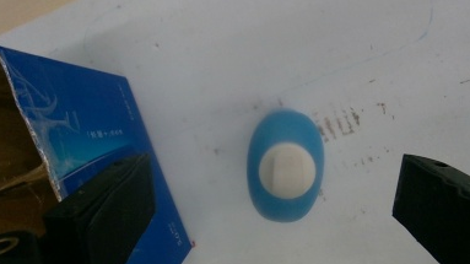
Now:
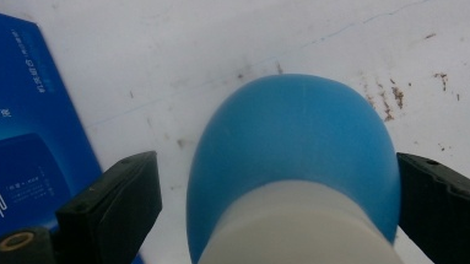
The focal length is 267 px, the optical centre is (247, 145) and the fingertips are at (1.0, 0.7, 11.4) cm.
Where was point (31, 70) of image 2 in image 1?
[127, 106]
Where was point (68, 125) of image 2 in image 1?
[144, 141]
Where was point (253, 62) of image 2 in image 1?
[263, 98]
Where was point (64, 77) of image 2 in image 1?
[140, 110]
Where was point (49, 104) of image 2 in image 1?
[135, 127]
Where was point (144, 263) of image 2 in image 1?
[188, 237]
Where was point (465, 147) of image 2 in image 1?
[401, 150]
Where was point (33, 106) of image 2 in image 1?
[129, 128]
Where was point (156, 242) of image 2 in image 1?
[196, 222]
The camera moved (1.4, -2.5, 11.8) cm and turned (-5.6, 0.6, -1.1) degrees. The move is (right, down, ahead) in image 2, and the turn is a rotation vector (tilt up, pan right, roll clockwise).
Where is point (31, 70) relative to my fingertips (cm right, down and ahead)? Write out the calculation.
Match in image 1: (127, 106)
Lens distortion: small
Without the rotation = (127, 106) rotated by (5.6, -0.6, 1.1) degrees = (122, 76)
Disparity in x = 122 - 31 = 91 px
Pixels from centre = 122 - 247 = -125 px
Depth = (focal length * move right - pixels from centre * move ahead) / disparity = (267 * 1.4 - (-125) * 11.8) / 91 = (373.8 - (-1475)) / 91 = 1848.8 / 91 = 20.3 cm
Right of the camera ~ -16.6 cm
Down from the camera ~ -5.7 cm
From the fingertips = (right, down, depth) - fingertips = (-16.6, -5.7, 20.3) - (1.0, 0.7, 11.4) = (-17.6, -6.4, 8.9) cm
Between the fingers? no
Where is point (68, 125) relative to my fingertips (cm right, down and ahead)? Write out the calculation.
Match in image 1: (144, 141)
Lens distortion: small
Without the rotation = (144, 141) rotated by (5.6, -0.6, 1.1) degrees = (140, 113)
Disparity in x = 140 - 68 = 72 px
Pixels from centre = 140 - 247 = -107 px
Depth = (focal length * move right - pixels from centre * move ahead) / disparity = (267 * 1.4 - (-107) * 11.8) / 72 = (373.8 - (-1262.6)) / 72 = 1636.4 / 72 = 22.7 cm
Right of the camera = (x - centre x) * depth / focal length = (68 - 247) * 22.7 / 267 = -15.2 cm
Down from the camera = (y - centre y) * depth / focal length = (125 - 145) * 22.7 / 267 = -1.7 cm
From the fingertips = (right, down, depth) - fingertips = (-15.2, -1.7, 22.7) - (1.0, 0.7, 11.4) = (-16.2, -2.4, 11.3) cm
Between the fingers? no
